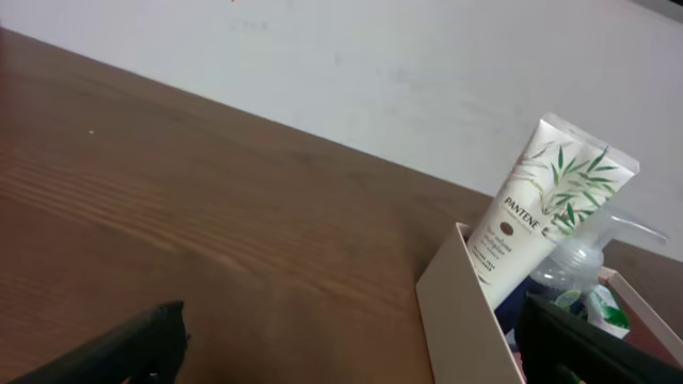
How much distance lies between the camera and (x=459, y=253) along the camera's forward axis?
0.30m

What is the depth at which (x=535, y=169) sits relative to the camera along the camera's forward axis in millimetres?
258

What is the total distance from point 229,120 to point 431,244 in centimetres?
36.0

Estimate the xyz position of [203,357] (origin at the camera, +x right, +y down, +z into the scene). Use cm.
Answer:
(-9.8, 11.4, 23.7)

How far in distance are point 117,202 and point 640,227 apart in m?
0.46

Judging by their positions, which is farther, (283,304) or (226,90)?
(226,90)

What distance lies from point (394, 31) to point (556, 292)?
41.1 centimetres

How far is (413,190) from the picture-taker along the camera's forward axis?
56.1 cm

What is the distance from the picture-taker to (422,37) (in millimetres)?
520

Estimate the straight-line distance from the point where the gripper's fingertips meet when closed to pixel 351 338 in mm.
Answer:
215

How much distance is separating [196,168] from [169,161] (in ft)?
0.10

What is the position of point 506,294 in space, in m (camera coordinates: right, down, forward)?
(0.133, 0.084, 0.284)

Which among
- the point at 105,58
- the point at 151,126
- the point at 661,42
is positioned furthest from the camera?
the point at 105,58

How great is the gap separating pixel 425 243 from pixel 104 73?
0.55m

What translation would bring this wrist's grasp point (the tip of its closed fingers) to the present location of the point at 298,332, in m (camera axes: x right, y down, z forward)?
(-0.036, 0.079, 0.184)

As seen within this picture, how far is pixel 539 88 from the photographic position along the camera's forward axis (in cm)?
54.6

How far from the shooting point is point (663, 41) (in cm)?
50.3

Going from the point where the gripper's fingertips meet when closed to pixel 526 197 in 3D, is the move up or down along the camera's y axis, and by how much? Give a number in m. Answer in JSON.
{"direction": "up", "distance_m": 0.030}

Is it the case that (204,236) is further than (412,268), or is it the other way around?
(412,268)

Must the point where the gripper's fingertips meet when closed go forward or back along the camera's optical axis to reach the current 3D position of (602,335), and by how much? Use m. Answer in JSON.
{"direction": "back", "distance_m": 0.026}

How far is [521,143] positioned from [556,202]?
39.8cm

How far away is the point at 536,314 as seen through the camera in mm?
85

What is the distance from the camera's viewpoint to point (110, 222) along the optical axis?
0.999 feet

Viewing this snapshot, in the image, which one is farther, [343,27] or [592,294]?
[343,27]

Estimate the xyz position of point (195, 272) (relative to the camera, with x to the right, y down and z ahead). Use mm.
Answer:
(-127, 68, 293)

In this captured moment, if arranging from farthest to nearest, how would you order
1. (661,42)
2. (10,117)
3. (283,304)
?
(661,42)
(10,117)
(283,304)

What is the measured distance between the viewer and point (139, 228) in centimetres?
31.0
